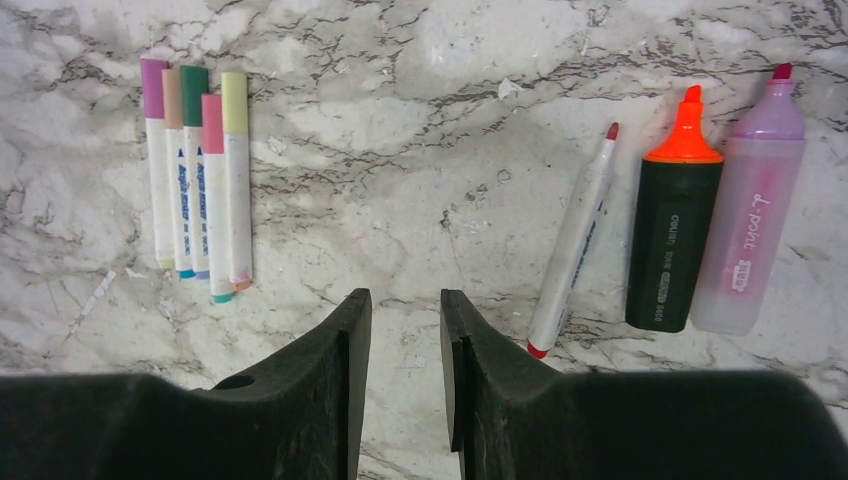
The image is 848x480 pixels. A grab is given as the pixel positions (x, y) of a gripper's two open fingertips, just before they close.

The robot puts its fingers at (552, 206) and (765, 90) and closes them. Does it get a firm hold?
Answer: No

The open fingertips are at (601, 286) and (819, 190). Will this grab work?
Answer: Yes

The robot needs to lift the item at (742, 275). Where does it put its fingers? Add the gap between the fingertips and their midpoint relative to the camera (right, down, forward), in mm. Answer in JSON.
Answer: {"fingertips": [[619, 204], [792, 215]], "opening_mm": 62, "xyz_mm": [110, -13, 172]}

